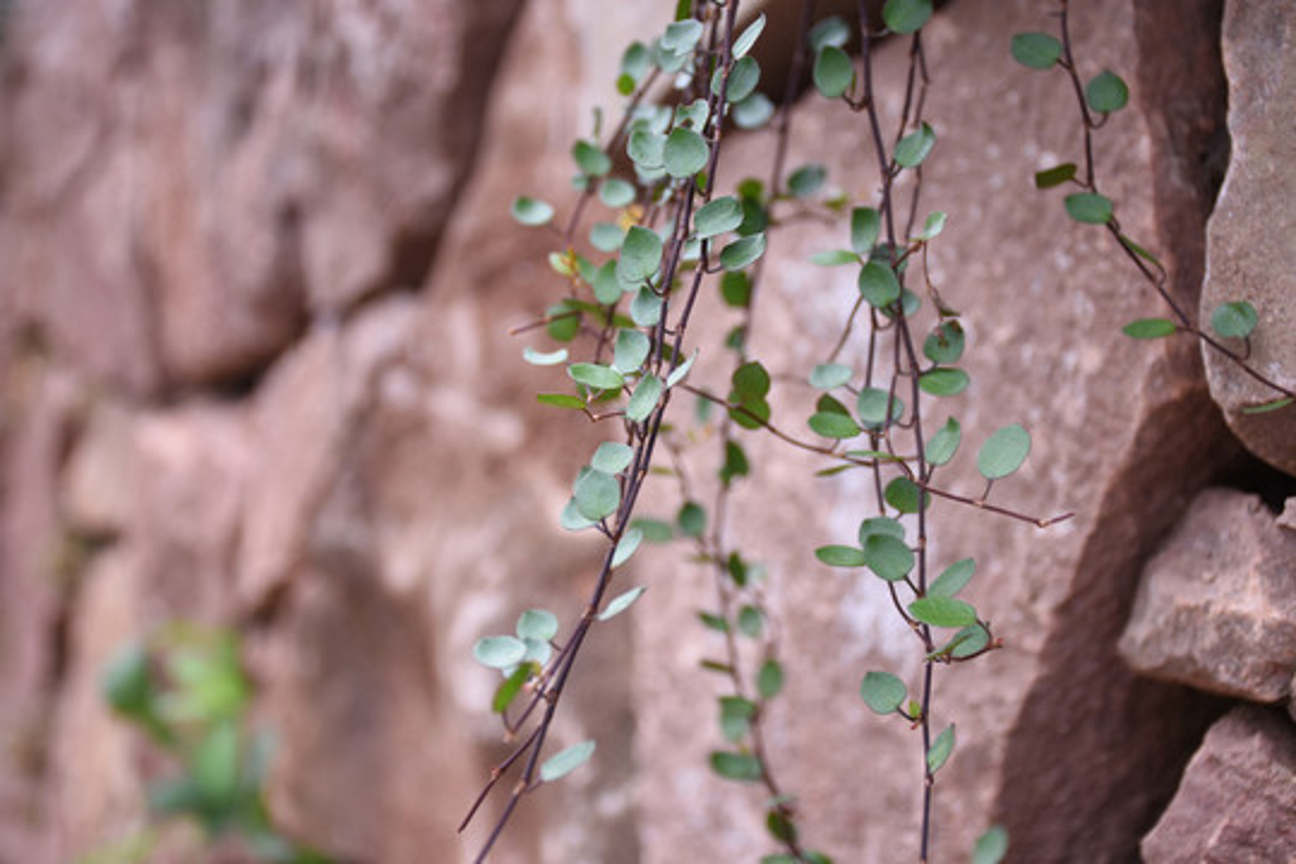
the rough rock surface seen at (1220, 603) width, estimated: 60mm
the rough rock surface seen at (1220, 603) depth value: 515mm
